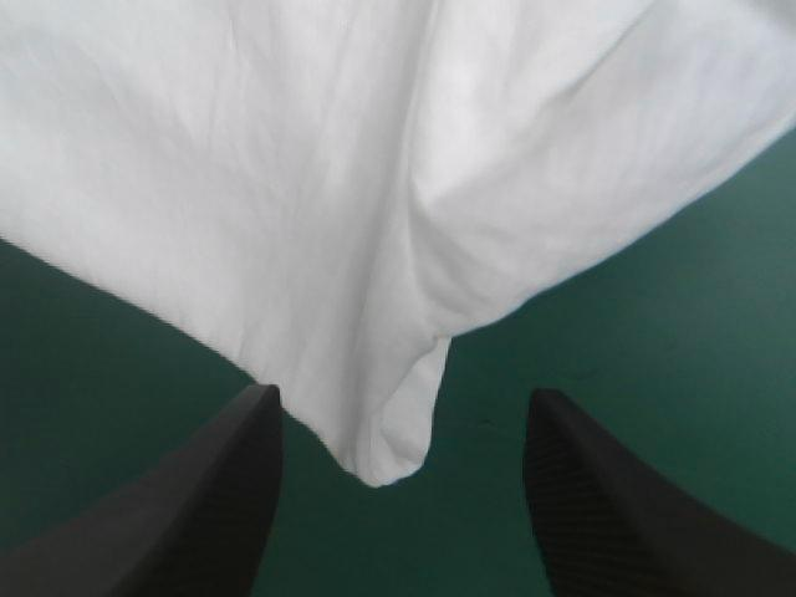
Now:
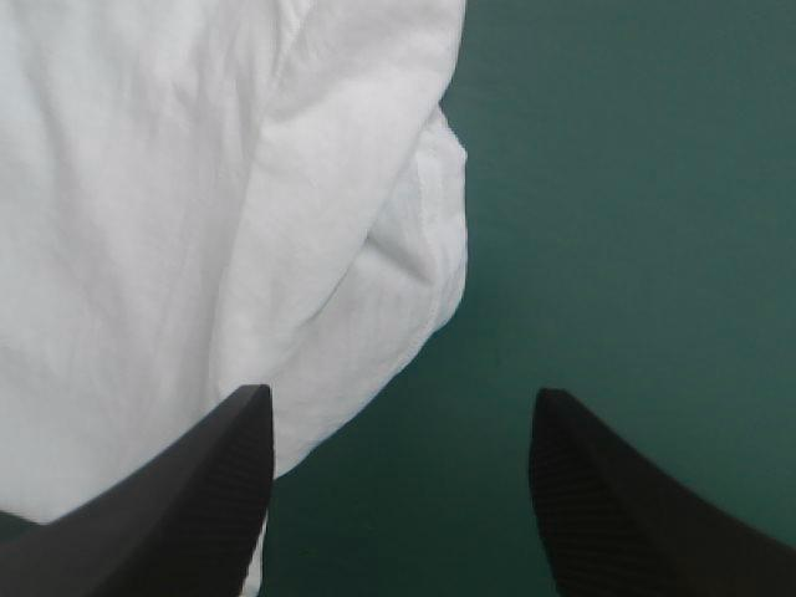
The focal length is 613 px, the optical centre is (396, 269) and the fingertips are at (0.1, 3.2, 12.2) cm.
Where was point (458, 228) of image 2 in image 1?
out of view
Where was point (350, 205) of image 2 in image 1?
out of view
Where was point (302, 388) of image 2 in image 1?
[547, 202]
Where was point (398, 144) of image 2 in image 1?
out of view
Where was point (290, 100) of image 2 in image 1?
out of view
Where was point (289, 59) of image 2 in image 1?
out of view
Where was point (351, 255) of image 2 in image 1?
out of view
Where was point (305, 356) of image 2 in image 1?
[559, 147]
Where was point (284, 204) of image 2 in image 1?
out of view
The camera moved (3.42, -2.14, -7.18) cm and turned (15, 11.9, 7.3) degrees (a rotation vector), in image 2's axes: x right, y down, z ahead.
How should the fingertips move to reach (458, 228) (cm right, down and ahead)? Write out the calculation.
Same point in image 1: out of view, so can't triangulate
Depth by eye: about 21.1 cm
Right of the camera = (x - centre x) * depth / focal length = (458 - 396) * 21.1 / 613 = 2.1 cm
Down from the camera = (y - centre y) * depth / focal length = (228 - 269) * 21.1 / 613 = -1.4 cm
Offset = (right, down, depth) - fingertips = (2.1, -1.4, 21.1) - (0.1, 3.2, 12.2) = (2.0, -4.6, 8.9) cm
If I closed now, would that point be between the fingertips? no
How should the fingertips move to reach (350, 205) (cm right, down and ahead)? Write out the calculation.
Same point in image 1: out of view, so can't triangulate
Depth by eye: about 19.9 cm
Right of the camera = (x - centre x) * depth / focal length = (350 - 396) * 19.9 / 613 = -1.5 cm
Down from the camera = (y - centre y) * depth / focal length = (205 - 269) * 19.9 / 613 = -2.1 cm
Offset = (right, down, depth) - fingertips = (-1.5, -2.1, 19.9) - (0.1, 3.2, 12.2) = (-1.6, -5.3, 7.7) cm
If I closed now, would that point be between the fingertips? no
